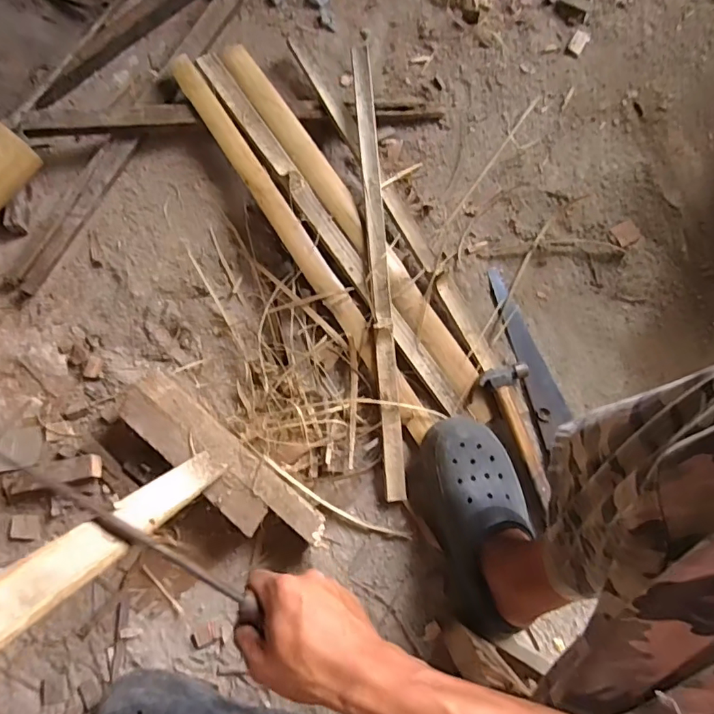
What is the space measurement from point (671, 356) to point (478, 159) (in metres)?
0.426

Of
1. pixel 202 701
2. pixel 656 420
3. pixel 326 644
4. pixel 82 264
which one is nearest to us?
pixel 326 644

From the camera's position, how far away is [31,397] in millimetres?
706

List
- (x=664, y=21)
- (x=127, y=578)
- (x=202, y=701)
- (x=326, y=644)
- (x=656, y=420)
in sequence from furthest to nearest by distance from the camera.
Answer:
(x=664, y=21)
(x=127, y=578)
(x=202, y=701)
(x=656, y=420)
(x=326, y=644)

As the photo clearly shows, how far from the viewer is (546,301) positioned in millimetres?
788

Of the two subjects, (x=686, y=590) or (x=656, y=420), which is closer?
(x=686, y=590)

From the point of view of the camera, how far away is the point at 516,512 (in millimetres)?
635

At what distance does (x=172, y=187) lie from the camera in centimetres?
77.4

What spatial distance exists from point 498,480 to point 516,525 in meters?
0.062

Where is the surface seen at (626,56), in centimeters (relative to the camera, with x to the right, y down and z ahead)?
(46.9, -52.3, 88.1)

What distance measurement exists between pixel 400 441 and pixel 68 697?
0.530 meters

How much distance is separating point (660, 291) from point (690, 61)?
427mm

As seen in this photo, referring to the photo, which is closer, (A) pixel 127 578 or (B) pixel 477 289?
(A) pixel 127 578

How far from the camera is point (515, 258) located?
0.807 metres

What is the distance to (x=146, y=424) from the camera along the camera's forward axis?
0.661 meters

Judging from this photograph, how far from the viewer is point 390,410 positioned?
2.294 ft

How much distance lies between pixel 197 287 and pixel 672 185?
0.774 meters

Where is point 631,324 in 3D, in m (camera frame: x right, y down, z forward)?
(0.422, -0.051, 0.777)

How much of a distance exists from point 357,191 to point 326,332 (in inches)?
9.28

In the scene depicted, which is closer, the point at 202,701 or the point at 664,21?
the point at 202,701

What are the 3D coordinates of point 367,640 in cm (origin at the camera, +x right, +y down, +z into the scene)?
(0.7, 20.2, 36.0)

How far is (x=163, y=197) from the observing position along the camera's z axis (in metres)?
0.770

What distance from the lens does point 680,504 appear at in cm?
33.8
